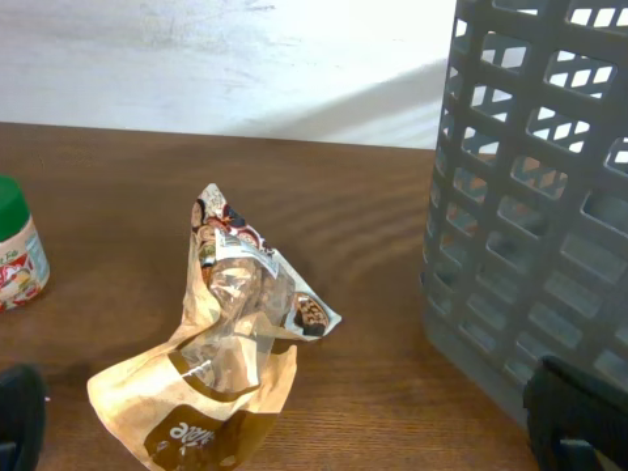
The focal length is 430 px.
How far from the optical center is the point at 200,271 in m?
0.275

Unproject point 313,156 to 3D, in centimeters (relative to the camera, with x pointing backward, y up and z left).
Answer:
(-58.1, 10.8, 0.1)

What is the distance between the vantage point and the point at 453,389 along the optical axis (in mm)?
297

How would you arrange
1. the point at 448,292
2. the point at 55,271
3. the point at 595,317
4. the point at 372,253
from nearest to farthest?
the point at 595,317 → the point at 448,292 → the point at 55,271 → the point at 372,253

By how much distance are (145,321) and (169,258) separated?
0.247ft

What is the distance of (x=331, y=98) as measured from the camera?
0.587 metres

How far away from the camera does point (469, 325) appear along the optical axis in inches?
11.23

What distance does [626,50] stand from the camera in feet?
0.467

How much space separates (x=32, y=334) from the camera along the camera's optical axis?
0.299 m

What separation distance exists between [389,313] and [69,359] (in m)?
0.238

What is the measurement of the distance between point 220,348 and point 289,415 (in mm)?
70

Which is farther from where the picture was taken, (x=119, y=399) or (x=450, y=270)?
(x=450, y=270)

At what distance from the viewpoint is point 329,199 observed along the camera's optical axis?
1.614 ft

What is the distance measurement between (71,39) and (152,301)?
15.65 inches

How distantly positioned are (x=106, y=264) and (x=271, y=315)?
0.597 ft

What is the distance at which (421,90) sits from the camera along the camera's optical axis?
585 mm

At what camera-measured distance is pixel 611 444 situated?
0.232ft

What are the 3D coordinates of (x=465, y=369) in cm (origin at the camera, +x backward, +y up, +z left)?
(-30.4, -9.6, -10.8)

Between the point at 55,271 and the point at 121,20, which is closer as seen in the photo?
the point at 55,271

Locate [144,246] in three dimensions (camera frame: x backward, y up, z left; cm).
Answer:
(-39.1, -1.0, 15.7)

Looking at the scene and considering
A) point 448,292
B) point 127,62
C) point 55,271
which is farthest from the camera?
point 127,62

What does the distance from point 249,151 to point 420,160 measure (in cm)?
24.1

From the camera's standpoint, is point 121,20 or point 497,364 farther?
point 121,20
